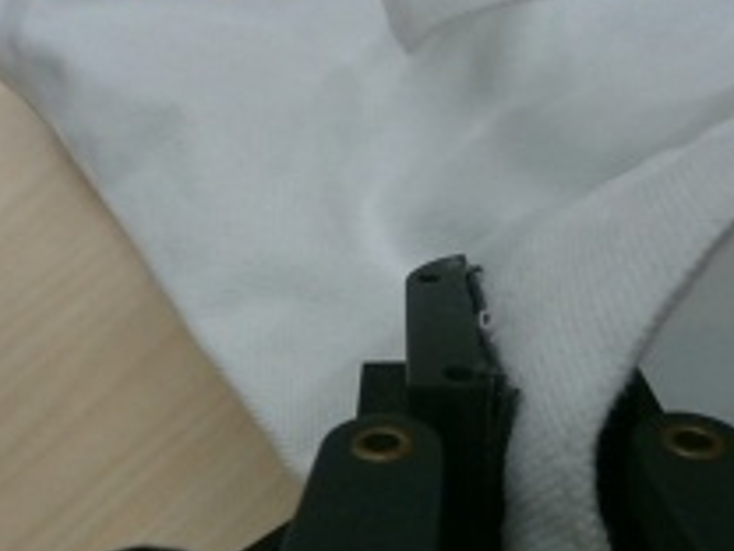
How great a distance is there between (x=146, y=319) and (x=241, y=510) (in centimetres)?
6.9

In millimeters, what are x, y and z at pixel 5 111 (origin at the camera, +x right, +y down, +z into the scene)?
(-142, -65, 312)

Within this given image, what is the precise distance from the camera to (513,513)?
8.2cm

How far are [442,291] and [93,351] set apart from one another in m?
0.146

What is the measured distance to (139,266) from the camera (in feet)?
0.773

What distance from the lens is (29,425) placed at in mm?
209

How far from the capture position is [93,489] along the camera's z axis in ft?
0.624

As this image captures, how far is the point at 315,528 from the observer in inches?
2.44

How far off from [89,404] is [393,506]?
0.163 m

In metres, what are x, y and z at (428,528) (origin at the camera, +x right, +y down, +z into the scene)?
(0.005, 0.020, 0.061)

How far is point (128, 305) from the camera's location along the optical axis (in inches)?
8.94

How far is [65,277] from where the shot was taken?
0.793 feet

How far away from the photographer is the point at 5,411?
214mm

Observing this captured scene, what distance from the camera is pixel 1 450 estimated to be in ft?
0.674

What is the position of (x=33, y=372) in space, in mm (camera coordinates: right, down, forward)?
(-92, 27, 220)
